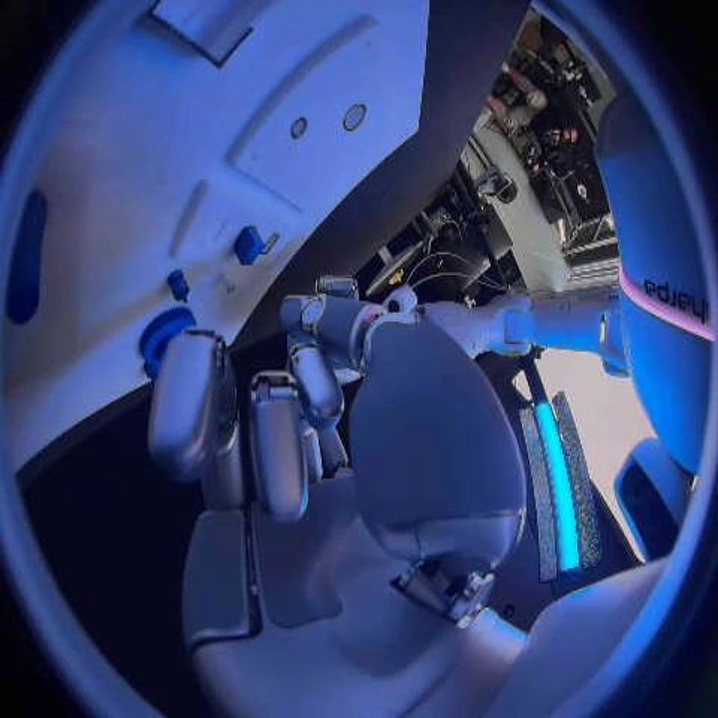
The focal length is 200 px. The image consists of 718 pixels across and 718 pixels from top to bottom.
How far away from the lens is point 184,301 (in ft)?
0.398

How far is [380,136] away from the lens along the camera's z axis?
0.505 ft

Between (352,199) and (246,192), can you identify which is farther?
(352,199)

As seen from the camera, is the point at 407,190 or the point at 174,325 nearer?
the point at 174,325

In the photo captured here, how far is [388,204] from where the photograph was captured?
331mm

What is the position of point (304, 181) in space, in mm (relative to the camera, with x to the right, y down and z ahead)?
(-43, -123, 147)

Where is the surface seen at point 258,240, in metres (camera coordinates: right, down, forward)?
(-0.077, -0.076, 0.142)

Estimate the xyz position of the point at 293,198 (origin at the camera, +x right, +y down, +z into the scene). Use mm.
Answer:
(-54, -116, 157)

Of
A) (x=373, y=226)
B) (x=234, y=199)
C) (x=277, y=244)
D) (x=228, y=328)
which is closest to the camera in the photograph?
(x=234, y=199)

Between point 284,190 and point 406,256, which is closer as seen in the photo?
point 284,190

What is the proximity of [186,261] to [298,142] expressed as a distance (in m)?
0.106

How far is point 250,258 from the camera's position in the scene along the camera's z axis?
0.143m

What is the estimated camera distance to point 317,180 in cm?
15.8

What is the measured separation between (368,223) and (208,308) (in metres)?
0.301

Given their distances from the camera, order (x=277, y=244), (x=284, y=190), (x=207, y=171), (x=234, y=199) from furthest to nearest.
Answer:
(x=277, y=244) → (x=284, y=190) → (x=234, y=199) → (x=207, y=171)

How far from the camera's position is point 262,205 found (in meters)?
0.135

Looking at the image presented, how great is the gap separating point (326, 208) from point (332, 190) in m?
0.026

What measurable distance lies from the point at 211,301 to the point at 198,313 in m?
0.018

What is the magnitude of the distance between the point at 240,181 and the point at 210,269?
0.074 m

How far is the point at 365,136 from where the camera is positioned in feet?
0.467

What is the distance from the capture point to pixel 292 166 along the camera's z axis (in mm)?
122

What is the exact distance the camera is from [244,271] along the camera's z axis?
19.5cm

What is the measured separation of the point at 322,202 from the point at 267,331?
0.304 m
